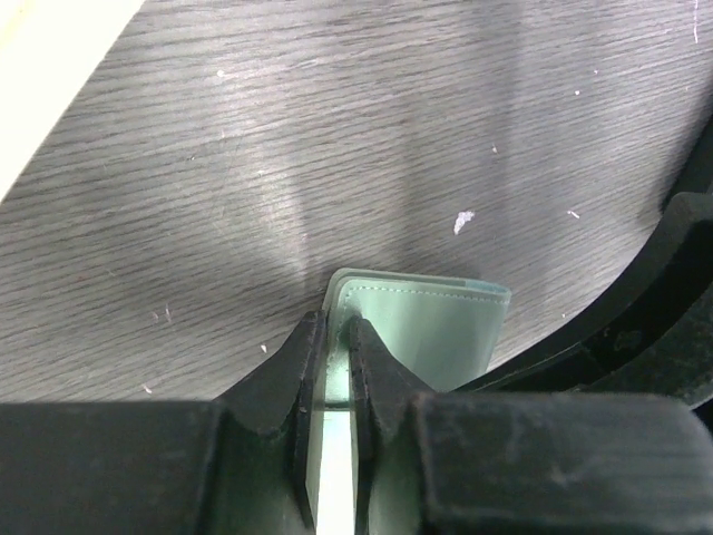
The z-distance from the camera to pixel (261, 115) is 12.3 cm.
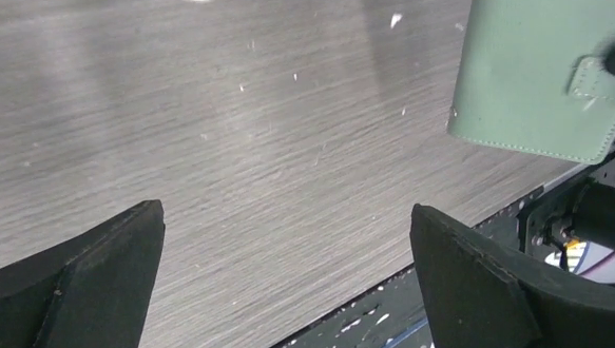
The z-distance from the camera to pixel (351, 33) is 27.4 cm.
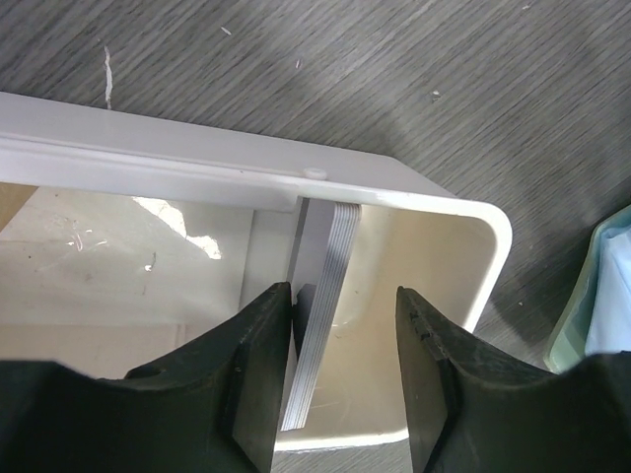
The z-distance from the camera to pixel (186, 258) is 17.0 cm.
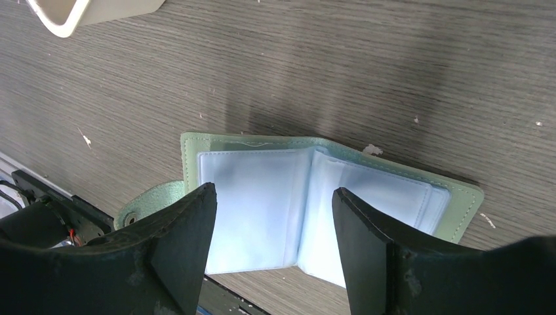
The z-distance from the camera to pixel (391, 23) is 12.3 cm.
